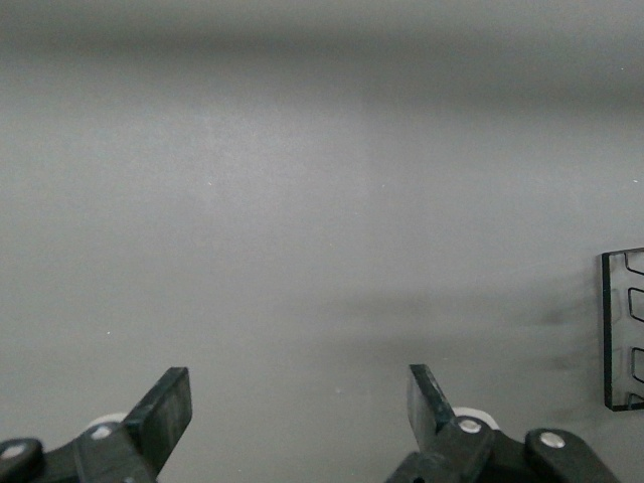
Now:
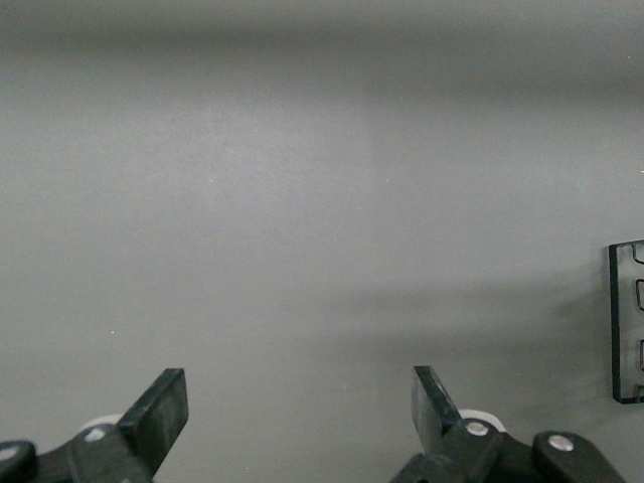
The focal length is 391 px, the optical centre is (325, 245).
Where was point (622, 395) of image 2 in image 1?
[613, 403]
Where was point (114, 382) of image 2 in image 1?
[110, 383]
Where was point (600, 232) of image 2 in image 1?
[593, 240]
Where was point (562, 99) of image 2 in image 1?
[558, 108]
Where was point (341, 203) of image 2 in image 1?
[338, 208]
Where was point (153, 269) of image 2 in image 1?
[150, 270]
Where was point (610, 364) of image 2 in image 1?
[601, 370]
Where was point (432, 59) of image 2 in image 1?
[429, 67]
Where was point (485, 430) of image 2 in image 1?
on the gripper
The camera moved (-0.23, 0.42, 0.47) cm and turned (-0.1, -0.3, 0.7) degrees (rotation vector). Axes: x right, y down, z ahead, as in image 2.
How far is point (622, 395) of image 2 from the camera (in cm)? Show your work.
Same point in image 1: (613, 403)
Lens distortion: small
With the camera's turn undone = (613, 403) rotated by (0.1, 0.3, -0.7) degrees = (618, 399)
Disparity in x = 618 - 622 = -4 px, too small to triangulate
Depth ~ 54.0 cm
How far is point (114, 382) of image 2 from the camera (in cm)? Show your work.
Same point in image 1: (110, 383)
Lens distortion: small
With the camera's turn undone = (110, 383) rotated by (0.1, 0.3, -0.7) degrees = (114, 384)
Disparity in y = 384 - 382 = 2 px, too small to triangulate
Depth ~ 53.4 cm
